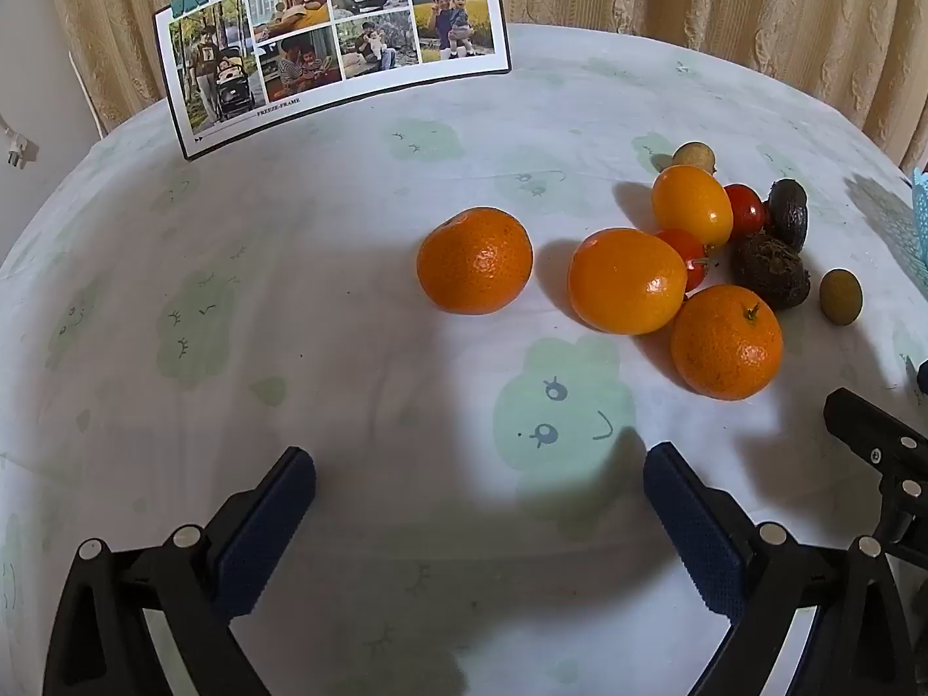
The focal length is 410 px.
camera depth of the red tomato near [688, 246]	13.7 cm.
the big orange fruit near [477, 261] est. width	3.9 cm.
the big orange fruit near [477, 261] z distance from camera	12.2 cm.
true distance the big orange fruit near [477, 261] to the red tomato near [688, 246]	8.3 cm.
